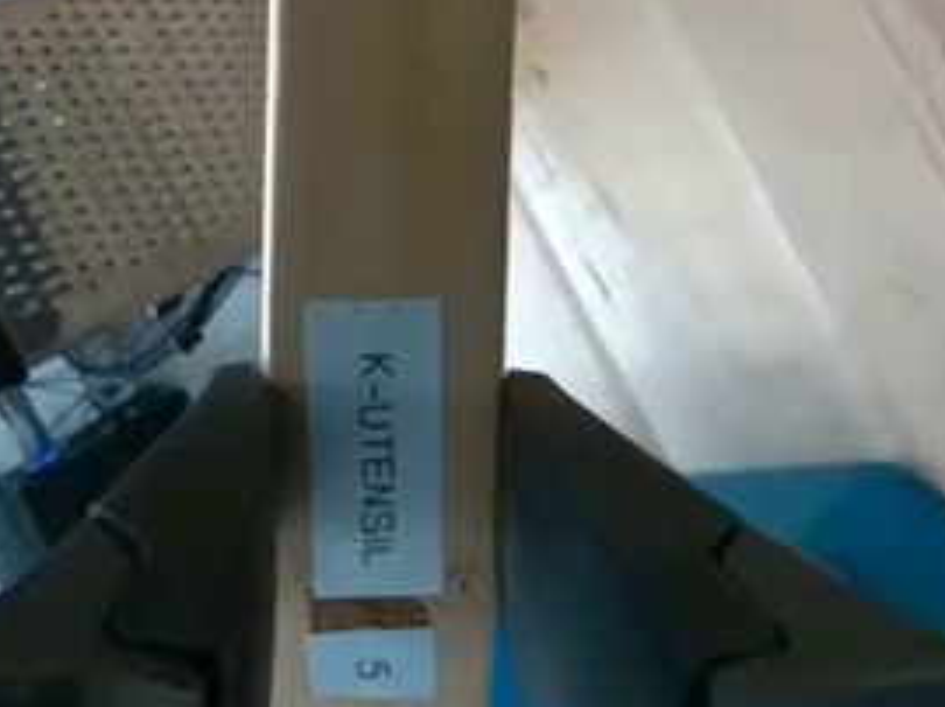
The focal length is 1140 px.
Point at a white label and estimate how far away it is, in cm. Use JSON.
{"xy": [372, 341], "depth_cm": 9.7}
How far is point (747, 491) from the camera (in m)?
0.349
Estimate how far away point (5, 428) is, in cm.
307.1
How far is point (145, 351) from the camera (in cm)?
189.0
